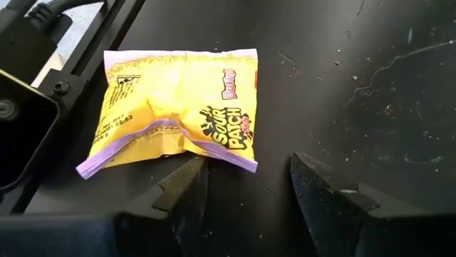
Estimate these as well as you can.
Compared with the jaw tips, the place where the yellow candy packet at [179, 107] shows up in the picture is higher.
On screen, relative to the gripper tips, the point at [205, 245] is lower.
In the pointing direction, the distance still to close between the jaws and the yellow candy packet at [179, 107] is 0.7cm.
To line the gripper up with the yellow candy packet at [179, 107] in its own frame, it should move 3.2cm left and 2.7cm up.
